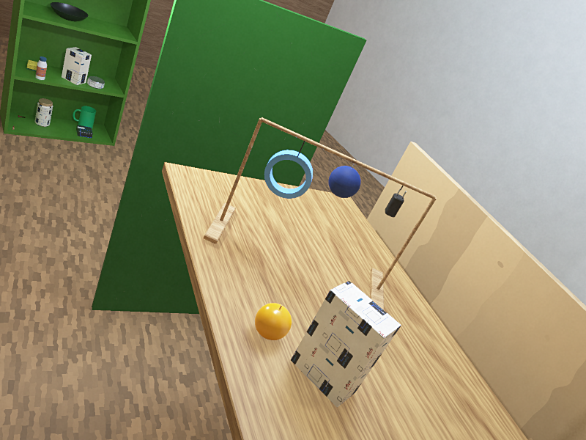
Please verify whether the lens is less than 1500 mm from the ball at x=344, y=182. (yes/no) Yes.
The ball at x=344, y=182 to the box at x=343, y=342, how far (millimetres)? 348 mm.
How far does the charger at x=394, y=204 lie from the point of view of this shot (millimetres)? 1053 mm.
depth of the box at x=343, y=342
Report lengths in millimetres. 805 mm.
In three-dimensional space, how far apart are the point at x=306, y=130 and the point at x=57, y=404 (millimetres)? 1160 mm.
What's the depth to the point at x=96, y=341 (millimetres)? 1786 mm.
What's the 3D distance the point at x=289, y=305 to the point at x=96, y=341 (millimetres)? 1065 mm.
How far away from the viewer does the point at x=332, y=365 sit (millimetres)? 828 mm.
